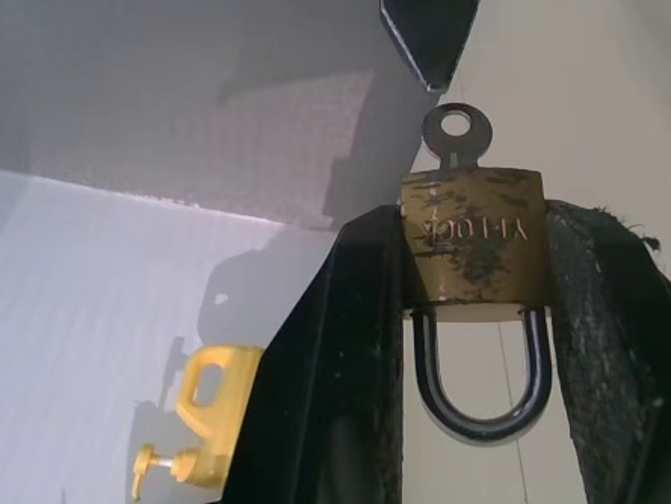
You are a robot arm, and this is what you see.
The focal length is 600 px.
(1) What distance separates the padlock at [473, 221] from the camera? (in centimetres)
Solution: 9.3 cm.
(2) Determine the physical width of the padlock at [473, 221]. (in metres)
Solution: 0.022 m.
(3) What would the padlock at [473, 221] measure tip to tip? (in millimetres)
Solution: 58 mm.
